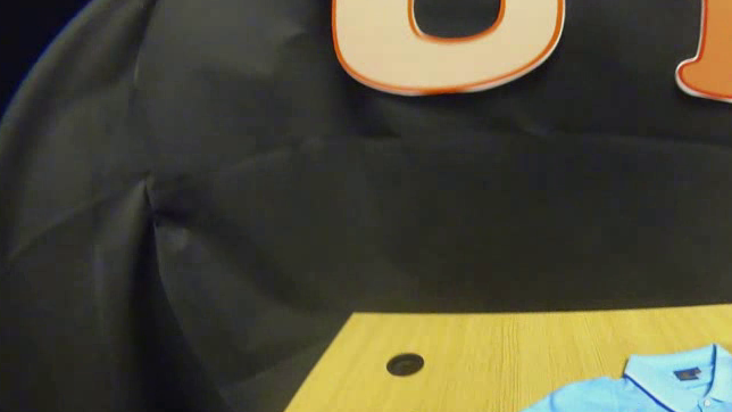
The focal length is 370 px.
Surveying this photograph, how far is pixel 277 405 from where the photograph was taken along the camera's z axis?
587mm

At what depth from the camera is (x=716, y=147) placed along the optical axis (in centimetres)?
30.8

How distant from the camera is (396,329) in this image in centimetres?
58.4

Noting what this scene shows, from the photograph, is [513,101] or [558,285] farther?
[558,285]

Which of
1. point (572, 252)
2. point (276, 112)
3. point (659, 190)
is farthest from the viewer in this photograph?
point (276, 112)

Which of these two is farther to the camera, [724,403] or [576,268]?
[576,268]

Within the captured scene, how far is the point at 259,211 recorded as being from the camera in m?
0.578

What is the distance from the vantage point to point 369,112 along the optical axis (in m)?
0.491

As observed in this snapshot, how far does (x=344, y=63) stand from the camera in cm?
47.4

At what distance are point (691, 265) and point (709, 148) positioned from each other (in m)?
0.221

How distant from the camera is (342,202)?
54.9 cm

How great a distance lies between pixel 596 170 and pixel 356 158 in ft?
1.066

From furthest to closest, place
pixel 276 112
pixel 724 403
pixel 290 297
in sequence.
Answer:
pixel 290 297, pixel 276 112, pixel 724 403

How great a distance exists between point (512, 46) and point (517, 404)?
49.3 centimetres

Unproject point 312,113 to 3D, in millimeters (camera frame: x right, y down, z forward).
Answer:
(-88, -154, 525)

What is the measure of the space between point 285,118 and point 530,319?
529 mm

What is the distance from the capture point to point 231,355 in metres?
0.573

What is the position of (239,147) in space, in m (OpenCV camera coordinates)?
(-0.207, -0.110, 0.550)

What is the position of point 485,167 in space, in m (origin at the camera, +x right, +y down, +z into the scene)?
(0.151, -0.059, 0.454)

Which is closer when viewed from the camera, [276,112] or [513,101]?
[513,101]

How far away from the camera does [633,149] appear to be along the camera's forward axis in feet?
1.197

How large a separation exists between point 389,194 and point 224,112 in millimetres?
312

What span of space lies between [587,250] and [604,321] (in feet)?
0.482
